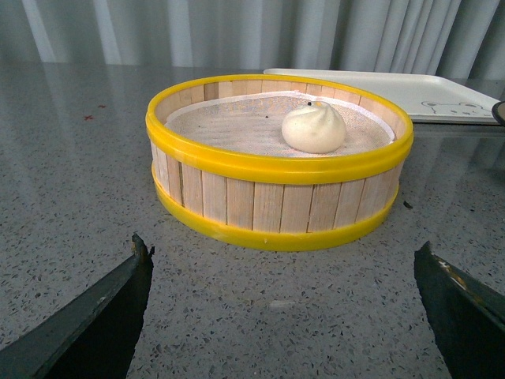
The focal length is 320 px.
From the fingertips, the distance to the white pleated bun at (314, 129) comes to 18.8 cm.
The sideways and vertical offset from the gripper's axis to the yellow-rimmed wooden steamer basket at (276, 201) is 0.6 cm to the right and 2.9 cm down.
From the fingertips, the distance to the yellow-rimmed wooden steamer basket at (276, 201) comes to 8.9 cm.
